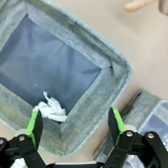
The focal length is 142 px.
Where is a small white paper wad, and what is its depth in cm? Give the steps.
Position in the image: (51, 109)
Edge pixels: (39, 102), (66, 118)
Apparent span = √((66 − 39)² + (118 − 102)²) = 31 px
True span ≈ 6.8 cm
Depth = focal length × true span / apparent span = 142 × 6.8 / 31 = 31.1 cm
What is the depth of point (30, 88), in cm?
30.2
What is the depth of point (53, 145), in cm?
26.6
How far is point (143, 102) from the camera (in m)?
0.26
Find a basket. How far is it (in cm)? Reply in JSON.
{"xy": [106, 83], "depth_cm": 29.2}
